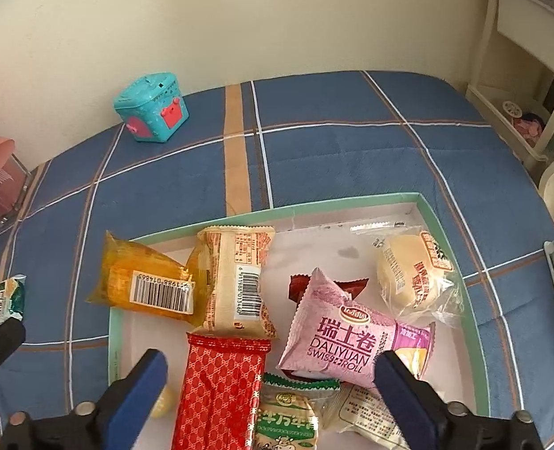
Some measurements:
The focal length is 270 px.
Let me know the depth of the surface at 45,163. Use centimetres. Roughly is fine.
Maybe 43 cm.
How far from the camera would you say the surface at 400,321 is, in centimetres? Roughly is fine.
Roughly 15 cm.
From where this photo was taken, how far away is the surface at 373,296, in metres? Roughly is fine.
Depth: 0.21 m.
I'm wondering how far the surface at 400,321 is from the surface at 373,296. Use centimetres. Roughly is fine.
Roughly 6 cm in a straight line.
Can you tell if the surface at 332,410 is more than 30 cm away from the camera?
no
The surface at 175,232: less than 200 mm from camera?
no
